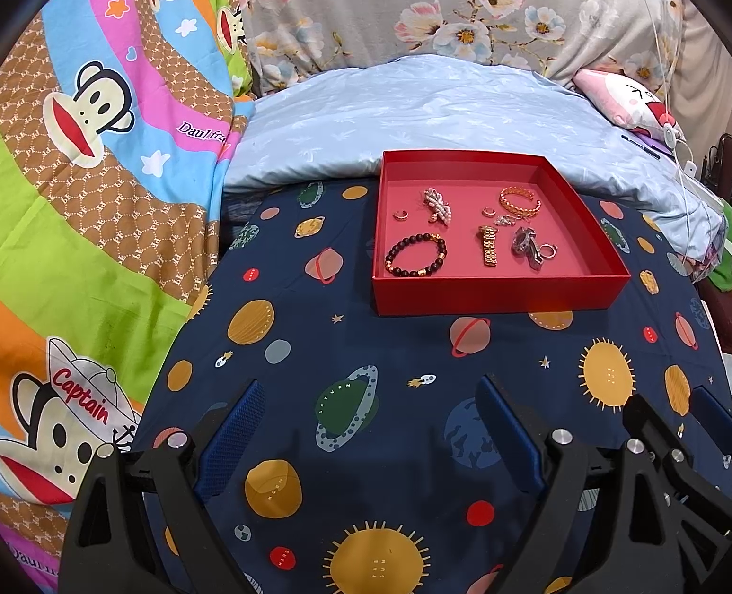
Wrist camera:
Prompt: Is the red tray at (500, 291) less than 10 centimeters out from the lens?
Response: no

Prompt: What's the distance from my viewpoint to point (595, 437)?
Response: about 15.4 centimeters

Prompt: Which is closer: point (222, 315), point (553, 368)?
Response: point (553, 368)

Prompt: If you stretched a string from point (221, 176) straight to point (531, 189), how long would it be?
Response: about 48.9 centimeters

Prompt: How far from the red tray at (500, 291) is point (553, 368)?
Response: about 8.0 centimeters

Prompt: What's the camera's distance to point (393, 462)?
Response: about 17.8 centimeters

Prompt: Any idea how far point (447, 478) is from point (595, 437)?
Response: about 12.5 centimeters

Prompt: Say which is more distant from the camera: point (531, 189) or point (221, 176).
Response: point (221, 176)

